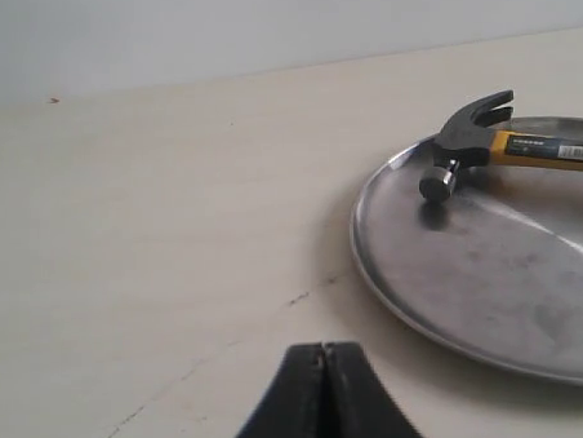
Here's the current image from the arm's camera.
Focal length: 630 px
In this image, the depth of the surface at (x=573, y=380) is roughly 292 mm.
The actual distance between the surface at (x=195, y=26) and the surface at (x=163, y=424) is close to 439 mm.
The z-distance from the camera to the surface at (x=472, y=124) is 459 mm.
